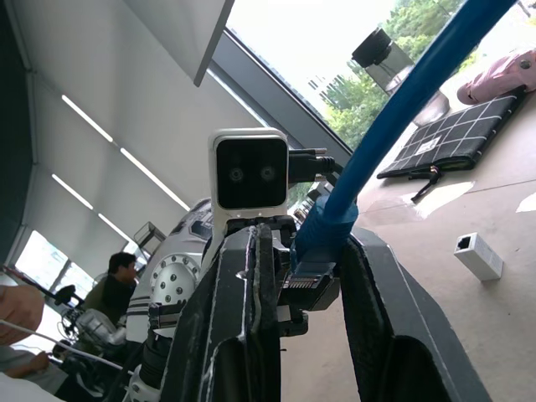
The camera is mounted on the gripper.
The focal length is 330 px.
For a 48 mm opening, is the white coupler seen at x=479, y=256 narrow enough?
Yes
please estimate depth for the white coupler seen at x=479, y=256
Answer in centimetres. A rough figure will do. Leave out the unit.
26
